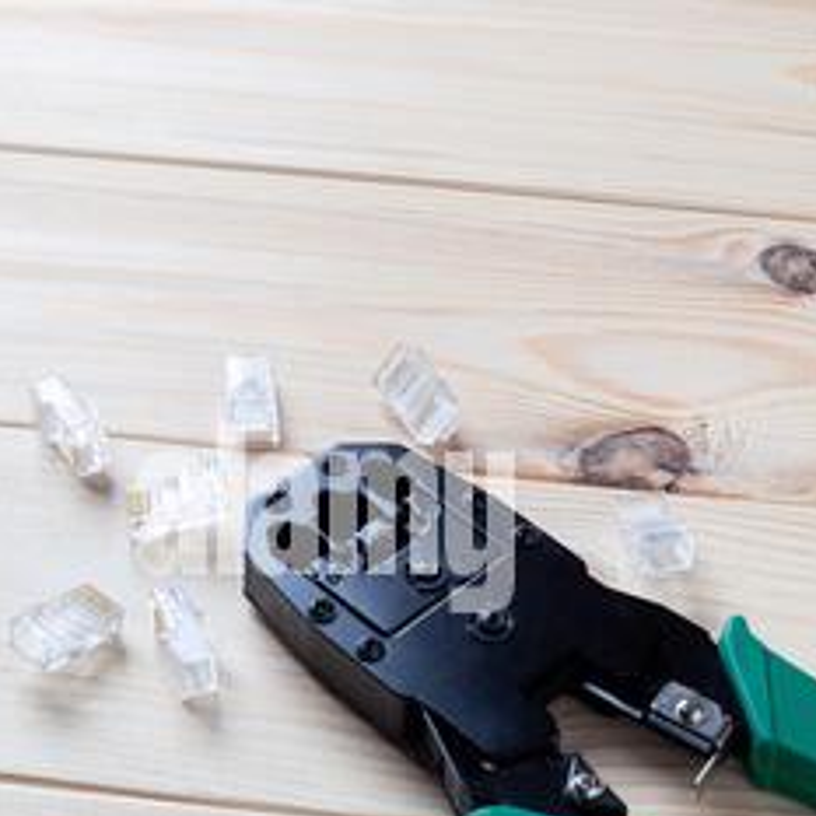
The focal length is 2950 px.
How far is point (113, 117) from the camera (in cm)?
62.4
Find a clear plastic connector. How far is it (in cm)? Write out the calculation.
Position in the image: (183, 646)
Opposite edges: (166, 586), (204, 698)
Size in pixels = sqrt((204 - 166)^2 + (698 - 586)^2) = 118 px
Actual size ≈ 2.2 cm
Depth = focal length * actual size / size in pixels = 2950 * 2.2 / 118 = 55.0 cm
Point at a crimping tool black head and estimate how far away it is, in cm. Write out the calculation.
Position in the image: (471, 632)
Opposite edges: (253, 509), (712, 761)
Size in pixels = sqrt((712 - 253)^2 + (761 - 509)^2) = 524 px
Actual size ≈ 9.3 cm
Depth = focal length * actual size / size in pixels = 2950 * 9.3 / 524 = 52.4 cm
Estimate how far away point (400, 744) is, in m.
0.525
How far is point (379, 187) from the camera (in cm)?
61.5
